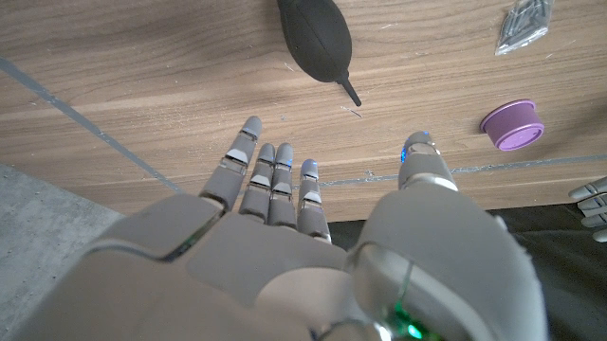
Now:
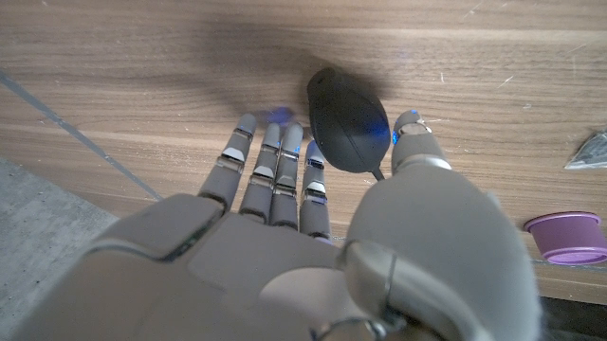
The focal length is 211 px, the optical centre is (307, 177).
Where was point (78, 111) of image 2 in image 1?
[70, 82]
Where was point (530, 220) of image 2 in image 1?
[483, 119]
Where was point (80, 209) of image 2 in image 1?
[79, 206]
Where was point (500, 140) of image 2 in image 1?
[440, 36]
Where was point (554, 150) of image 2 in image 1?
[483, 38]
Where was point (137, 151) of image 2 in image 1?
[131, 119]
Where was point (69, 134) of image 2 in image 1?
[62, 114]
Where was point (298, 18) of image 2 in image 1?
out of view
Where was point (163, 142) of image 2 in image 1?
[155, 103]
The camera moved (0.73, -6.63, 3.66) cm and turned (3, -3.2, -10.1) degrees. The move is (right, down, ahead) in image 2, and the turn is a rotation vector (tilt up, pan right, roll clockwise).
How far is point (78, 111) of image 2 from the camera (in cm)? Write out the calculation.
Same point in image 1: (70, 82)
Lens distortion: small, but non-square pixels can throw off triangulation
Depth ≈ 22.2 cm
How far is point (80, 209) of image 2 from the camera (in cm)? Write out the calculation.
Same point in image 1: (79, 206)
Lens distortion: small
Corrected for the turn = (79, 206) rotated by (-3, 3.2, 10.1) degrees = (100, 178)
Disparity in y = 178 - 209 = -31 px
Pixels from centre = 178 - 177 = 1 px
Depth = (focal length · move down - pixels from centre · move ahead) / disparity = (211 · (-6.63) - 1 · 3.66) / (-31) = (-1398.93 - 3.66) / (-31) = -1402.59 / (-31) = 45.2 cm
